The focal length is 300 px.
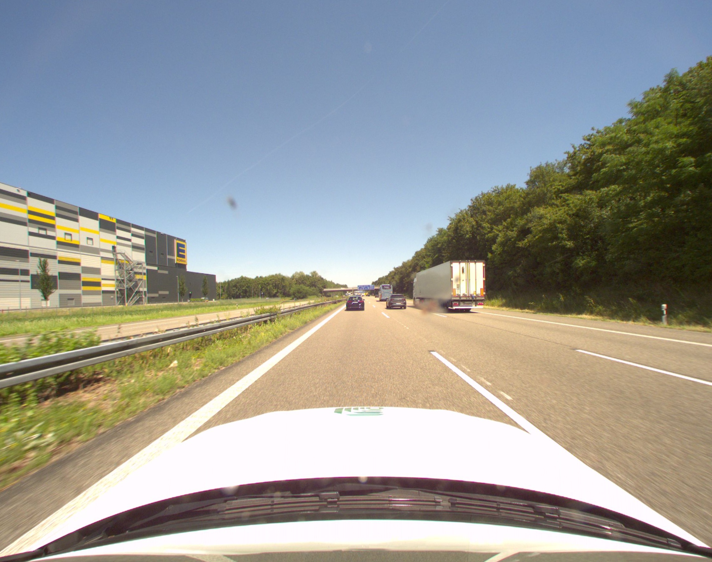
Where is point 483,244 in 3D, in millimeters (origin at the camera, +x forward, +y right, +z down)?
(44449, 18477, -5263)

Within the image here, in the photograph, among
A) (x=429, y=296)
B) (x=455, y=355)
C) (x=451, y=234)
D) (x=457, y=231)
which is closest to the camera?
(x=455, y=355)

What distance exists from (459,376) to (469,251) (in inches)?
1799

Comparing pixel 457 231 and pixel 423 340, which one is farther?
pixel 457 231

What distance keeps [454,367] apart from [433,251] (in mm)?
63787

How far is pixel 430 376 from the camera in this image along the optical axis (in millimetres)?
5510

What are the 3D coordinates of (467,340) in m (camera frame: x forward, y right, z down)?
(9.80, 3.61, 1.89)

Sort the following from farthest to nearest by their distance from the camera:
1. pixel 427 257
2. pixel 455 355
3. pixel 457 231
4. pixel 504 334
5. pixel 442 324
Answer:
pixel 427 257 → pixel 457 231 → pixel 442 324 → pixel 504 334 → pixel 455 355

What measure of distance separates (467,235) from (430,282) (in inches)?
807

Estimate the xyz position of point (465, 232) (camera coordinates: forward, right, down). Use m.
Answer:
(46.80, 16.65, -7.26)

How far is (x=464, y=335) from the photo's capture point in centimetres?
1071

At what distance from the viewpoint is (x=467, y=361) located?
22.0 ft

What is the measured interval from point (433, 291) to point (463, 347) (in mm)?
20369

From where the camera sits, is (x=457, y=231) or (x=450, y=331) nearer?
(x=450, y=331)

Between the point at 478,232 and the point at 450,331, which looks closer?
the point at 450,331

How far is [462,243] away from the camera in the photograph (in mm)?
46946

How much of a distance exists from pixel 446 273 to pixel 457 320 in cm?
788

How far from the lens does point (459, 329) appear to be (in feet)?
41.4

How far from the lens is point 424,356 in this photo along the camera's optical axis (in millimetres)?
7355

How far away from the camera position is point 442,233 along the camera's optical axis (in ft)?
213

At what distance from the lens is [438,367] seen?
6.18 m

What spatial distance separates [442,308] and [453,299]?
3411 millimetres

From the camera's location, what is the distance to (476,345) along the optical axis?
877 cm
